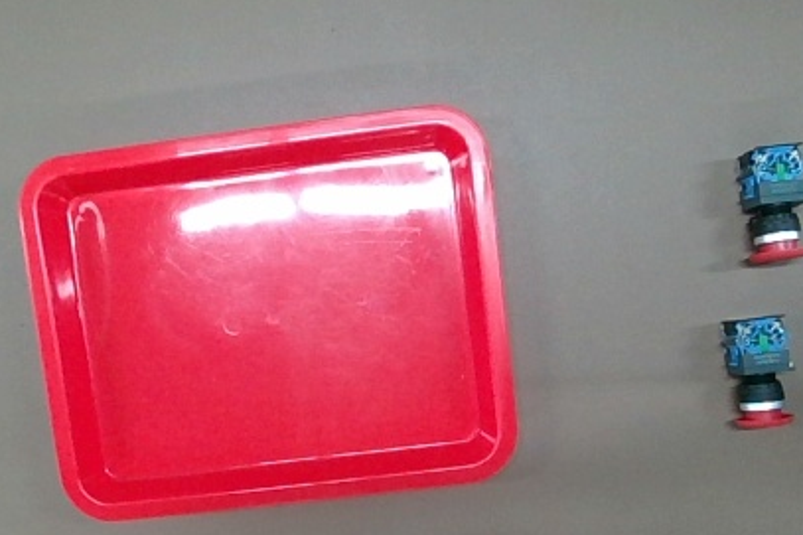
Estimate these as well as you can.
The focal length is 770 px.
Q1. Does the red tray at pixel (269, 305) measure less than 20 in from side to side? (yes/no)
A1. yes

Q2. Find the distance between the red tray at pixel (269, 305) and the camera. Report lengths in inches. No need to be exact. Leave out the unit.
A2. 22

